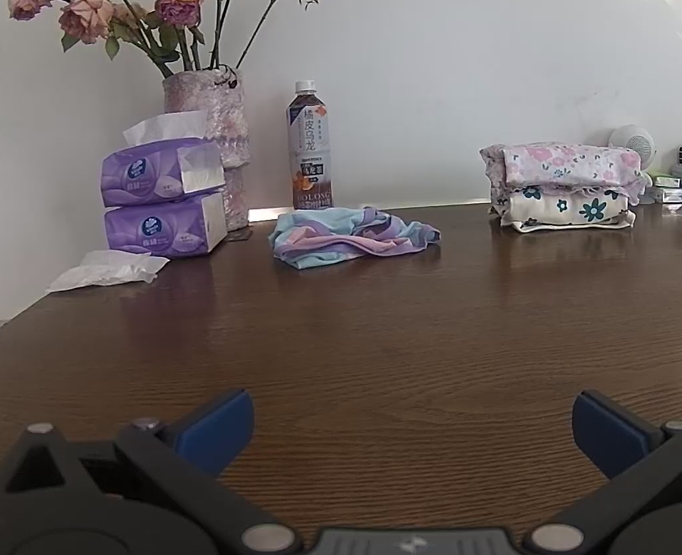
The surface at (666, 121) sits 71.9 cm from the camera.
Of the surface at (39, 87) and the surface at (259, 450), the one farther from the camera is the surface at (39, 87).
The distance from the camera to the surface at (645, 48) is 68.5 cm.
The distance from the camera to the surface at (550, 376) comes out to 24.7 cm.
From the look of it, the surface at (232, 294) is 44.1 cm from the camera.
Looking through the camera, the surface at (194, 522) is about 6.7 cm away.
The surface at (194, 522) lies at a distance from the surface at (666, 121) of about 95.0 cm.
